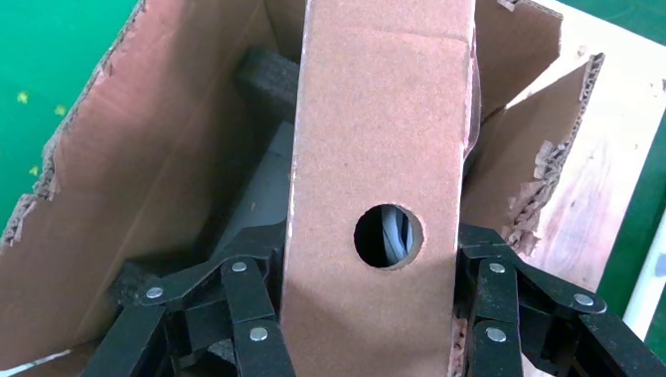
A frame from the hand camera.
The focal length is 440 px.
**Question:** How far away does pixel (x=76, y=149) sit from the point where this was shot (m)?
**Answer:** about 0.270 m

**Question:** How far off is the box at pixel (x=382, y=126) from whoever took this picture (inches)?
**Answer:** about 4.8 in

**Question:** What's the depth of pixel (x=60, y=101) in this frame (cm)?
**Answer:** about 48.8 cm

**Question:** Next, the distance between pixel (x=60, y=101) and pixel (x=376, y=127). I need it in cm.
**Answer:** about 48.9 cm

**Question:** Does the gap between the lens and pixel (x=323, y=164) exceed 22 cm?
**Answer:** no

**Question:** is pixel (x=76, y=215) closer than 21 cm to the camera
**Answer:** no

